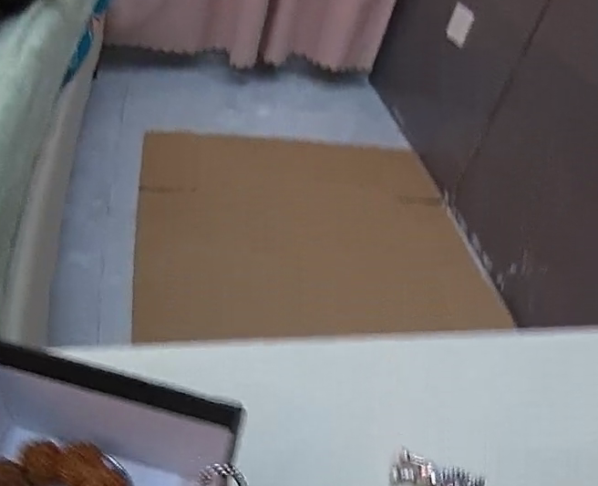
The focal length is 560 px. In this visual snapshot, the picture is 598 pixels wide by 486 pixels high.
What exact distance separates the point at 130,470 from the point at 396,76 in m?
1.47

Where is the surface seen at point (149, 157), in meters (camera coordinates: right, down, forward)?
(-0.322, -0.194, 1.179)

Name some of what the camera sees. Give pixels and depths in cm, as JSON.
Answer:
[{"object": "white table", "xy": [548, 406], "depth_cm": 27.4}]

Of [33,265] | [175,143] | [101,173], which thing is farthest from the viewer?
[175,143]

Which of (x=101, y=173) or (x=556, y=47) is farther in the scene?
(x=101, y=173)

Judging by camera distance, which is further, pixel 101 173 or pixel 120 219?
pixel 101 173

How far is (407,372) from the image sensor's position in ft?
0.90

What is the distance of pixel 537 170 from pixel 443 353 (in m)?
0.77

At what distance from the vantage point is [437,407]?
10.28 inches

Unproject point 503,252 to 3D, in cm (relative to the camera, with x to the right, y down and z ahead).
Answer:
(39.0, 0.8, 103.3)

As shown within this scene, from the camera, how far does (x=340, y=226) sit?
3.612ft

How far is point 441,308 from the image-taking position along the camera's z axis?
0.97m

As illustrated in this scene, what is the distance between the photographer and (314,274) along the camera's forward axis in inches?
38.39

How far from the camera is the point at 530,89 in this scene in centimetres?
97.3

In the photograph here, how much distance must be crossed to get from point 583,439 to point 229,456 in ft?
0.67

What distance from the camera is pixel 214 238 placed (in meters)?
1.00

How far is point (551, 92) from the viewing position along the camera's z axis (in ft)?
3.02

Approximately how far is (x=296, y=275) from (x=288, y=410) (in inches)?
28.37
